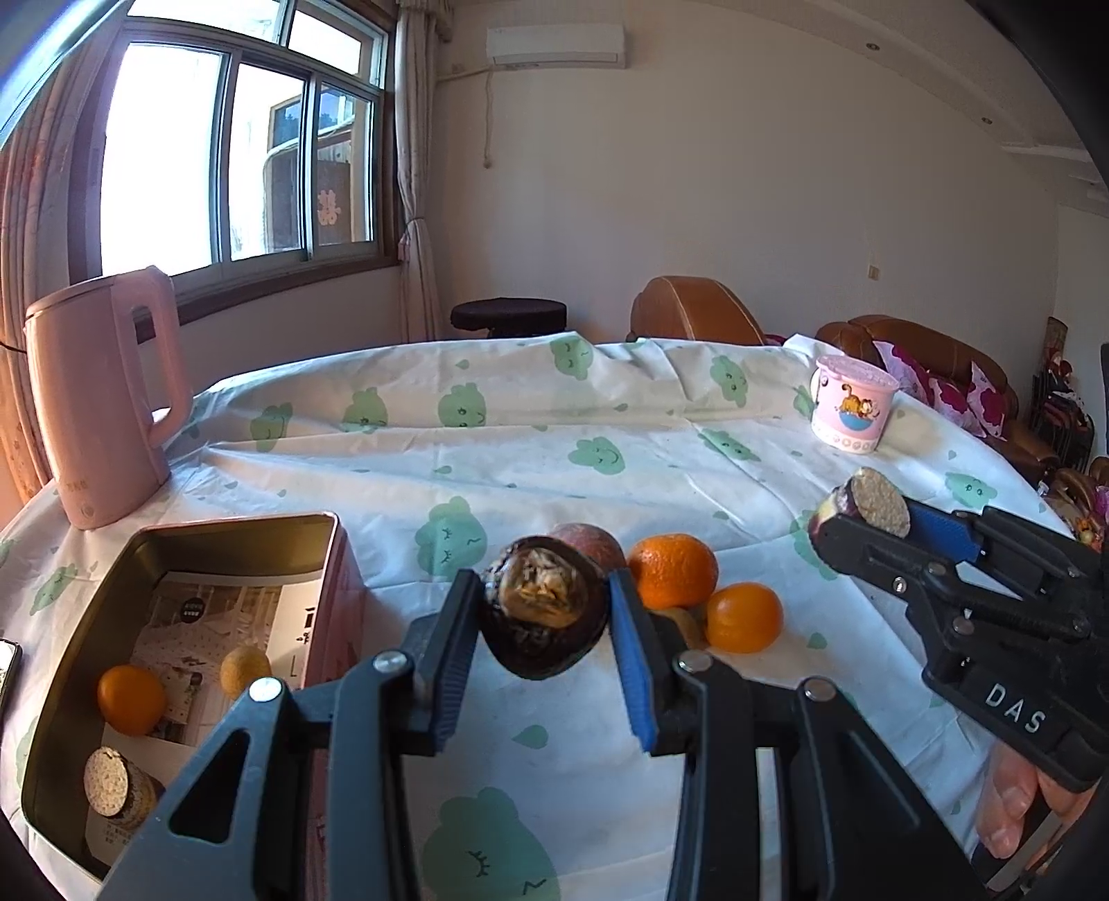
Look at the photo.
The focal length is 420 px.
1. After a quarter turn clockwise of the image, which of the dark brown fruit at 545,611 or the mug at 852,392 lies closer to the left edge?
The dark brown fruit.
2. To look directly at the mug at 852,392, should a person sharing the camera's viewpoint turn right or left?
Right.
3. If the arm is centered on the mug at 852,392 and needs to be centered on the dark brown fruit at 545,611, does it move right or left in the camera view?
Left.
